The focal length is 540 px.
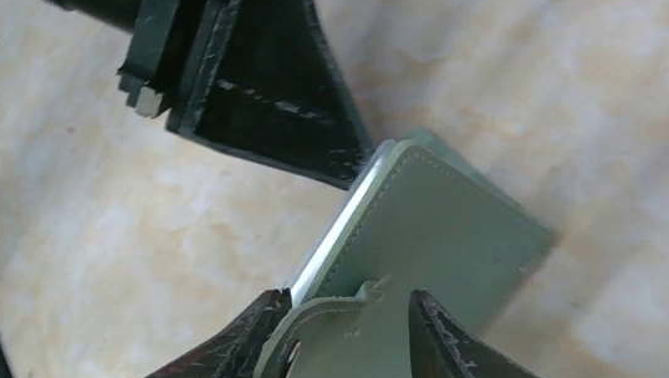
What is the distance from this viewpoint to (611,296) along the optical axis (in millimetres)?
179

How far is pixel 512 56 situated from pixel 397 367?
136mm

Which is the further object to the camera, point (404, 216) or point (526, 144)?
point (526, 144)

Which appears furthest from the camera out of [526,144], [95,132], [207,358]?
[95,132]

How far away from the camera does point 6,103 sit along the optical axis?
0.454 meters

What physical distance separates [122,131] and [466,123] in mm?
233

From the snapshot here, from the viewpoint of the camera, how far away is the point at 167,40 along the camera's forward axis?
0.580 ft

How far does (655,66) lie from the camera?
0.194m

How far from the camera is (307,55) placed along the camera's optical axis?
0.661 feet

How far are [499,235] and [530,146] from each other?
0.175 ft

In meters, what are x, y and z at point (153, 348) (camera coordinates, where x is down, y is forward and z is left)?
(0.086, 0.289, 0.097)

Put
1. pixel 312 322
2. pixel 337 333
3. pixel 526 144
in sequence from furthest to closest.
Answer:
pixel 526 144
pixel 337 333
pixel 312 322

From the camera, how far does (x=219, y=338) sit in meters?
0.105

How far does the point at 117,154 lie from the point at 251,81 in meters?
0.190

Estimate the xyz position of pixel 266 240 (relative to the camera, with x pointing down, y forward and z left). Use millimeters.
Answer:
(26, 268, 33)

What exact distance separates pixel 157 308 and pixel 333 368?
0.160m

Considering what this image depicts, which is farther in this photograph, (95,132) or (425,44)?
(95,132)

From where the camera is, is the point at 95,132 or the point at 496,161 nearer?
the point at 496,161

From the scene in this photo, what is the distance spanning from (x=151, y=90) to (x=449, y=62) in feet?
0.427

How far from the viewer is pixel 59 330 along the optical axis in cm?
33.8

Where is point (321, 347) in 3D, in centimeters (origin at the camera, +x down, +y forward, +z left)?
(4.8, 15.9, 0.4)

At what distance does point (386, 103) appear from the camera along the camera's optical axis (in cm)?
25.3

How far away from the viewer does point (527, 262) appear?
0.625 ft
